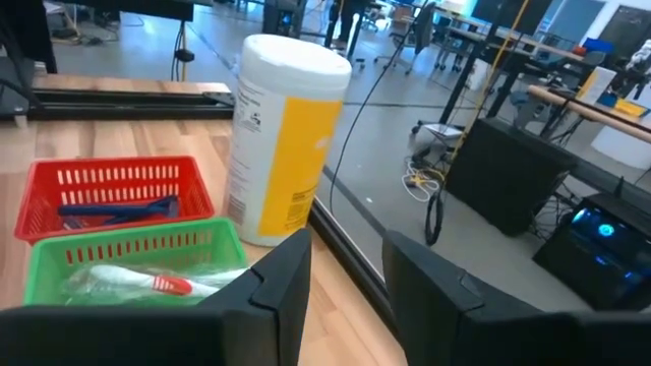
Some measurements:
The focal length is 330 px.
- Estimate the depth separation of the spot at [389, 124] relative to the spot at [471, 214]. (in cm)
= 104
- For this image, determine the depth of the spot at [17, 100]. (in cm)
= 46
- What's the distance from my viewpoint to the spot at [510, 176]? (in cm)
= 204
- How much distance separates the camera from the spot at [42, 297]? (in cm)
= 23
